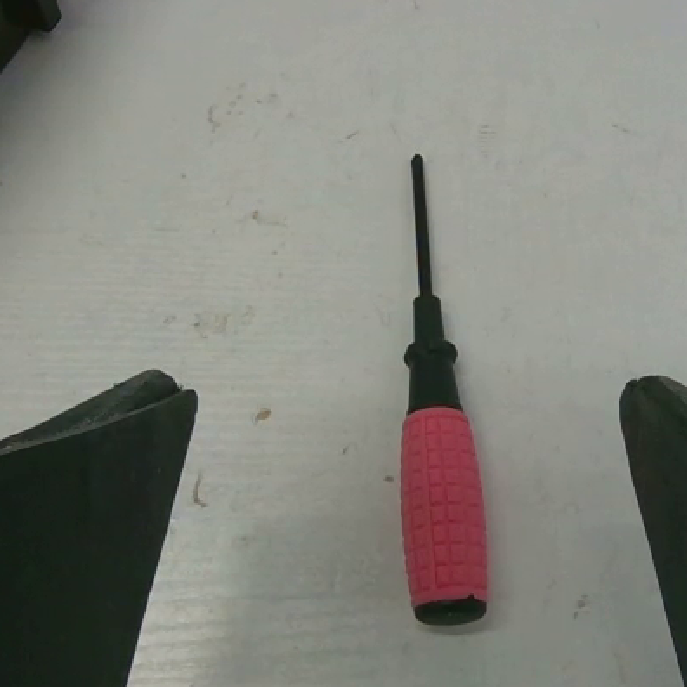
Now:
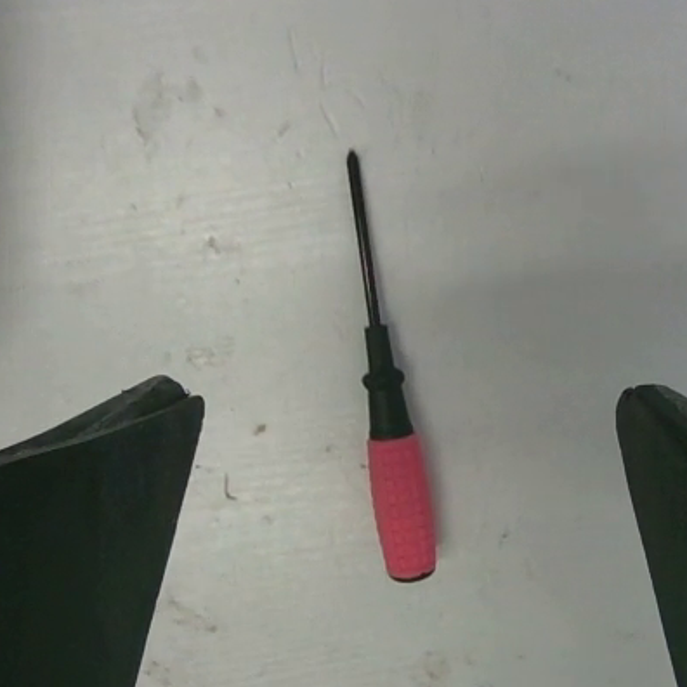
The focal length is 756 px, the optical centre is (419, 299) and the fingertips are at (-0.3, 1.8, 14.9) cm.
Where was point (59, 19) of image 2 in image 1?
[163, 39]
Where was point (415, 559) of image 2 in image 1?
[463, 581]
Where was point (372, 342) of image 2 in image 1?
[420, 312]
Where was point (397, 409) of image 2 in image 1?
[445, 387]
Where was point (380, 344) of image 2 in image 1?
[430, 314]
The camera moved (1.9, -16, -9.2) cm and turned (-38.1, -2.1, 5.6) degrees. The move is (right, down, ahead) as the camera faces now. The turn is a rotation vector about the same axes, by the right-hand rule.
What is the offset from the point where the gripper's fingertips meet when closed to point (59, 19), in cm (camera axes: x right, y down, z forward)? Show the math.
Same point in image 1: (163, 39)
Lens distortion: small
Corrected for the turn = (163, 39) rotated by (38.1, 2.1, -5.6) degrees = (-48, -789)
Parallax in y = -789 - 19 = -808 px
Pixels from centre = -789 - 299 = -1088 px
Depth = (focal length * move down - pixels from centre * move ahead) / parallax = (756 * (-16) - (-1088) * (-9.2)) / (-808) = (-12096 - 10009.6) / (-808) = -22105.6 / (-808) = 27.4 cm
Right of the camera: about -13.2 cm
Down from the camera: about -10.2 cm
From the fingertips = (right, down, depth) - fingertips = (-13.2, -10.2, 27.4) - (-0.3, 1.8, 14.9) = (-12.9, -12.0, 12.5) cm
Between the fingers? no
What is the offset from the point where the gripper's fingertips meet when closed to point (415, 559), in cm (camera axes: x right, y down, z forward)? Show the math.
Same point in image 1: (463, 581)
Lens distortion: small
Corrected for the turn = (463, 581) rotated by (38.1, 2.1, -5.6) degrees = (493, 52)
Parallax in y = 52 - 559 = -507 px
Pixels from centre = 52 - 299 = -247 px
Depth = (focal length * move down - pixels from centre * move ahead) / parallax = (756 * (-16) - (-247) * (-9.2)) / (-507) = (-12096 - 2272.4) / (-507) = -14368.4 / (-507) = 28.3 cm
Right of the camera = (x - centre x) * depth / focal length = (415 - 419) * 28.3 / 756 = -0.1 cm
Down from the camera = (y - centre y) * depth / focal length = (559 - 299) * 28.3 / 756 = 9.7 cm
From the fingertips = (right, down, depth) - fingertips = (-0.1, 9.7, 28.3) - (-0.3, 1.8, 14.9) = (0.2, 7.9, 13.4) cm
Between the fingers? no
